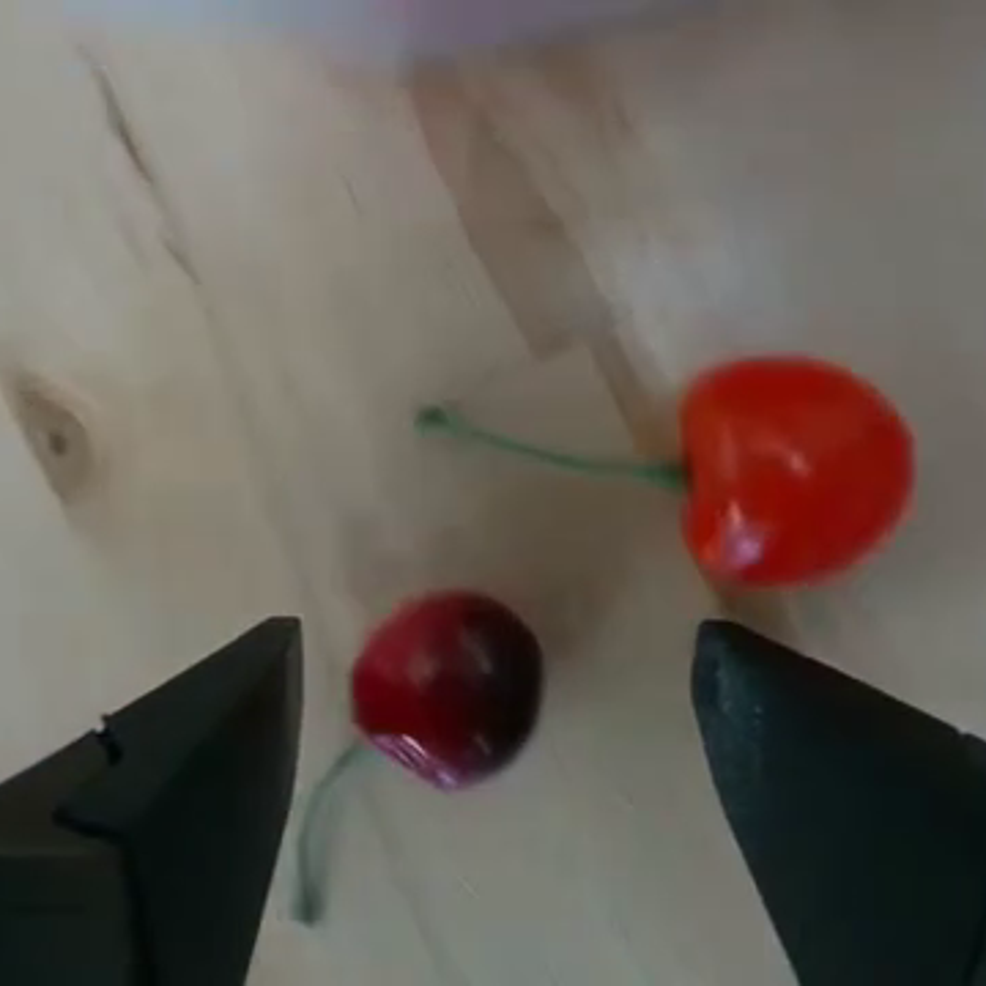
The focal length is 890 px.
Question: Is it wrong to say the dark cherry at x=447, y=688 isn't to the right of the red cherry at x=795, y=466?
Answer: No

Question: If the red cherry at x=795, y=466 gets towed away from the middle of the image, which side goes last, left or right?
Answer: Left

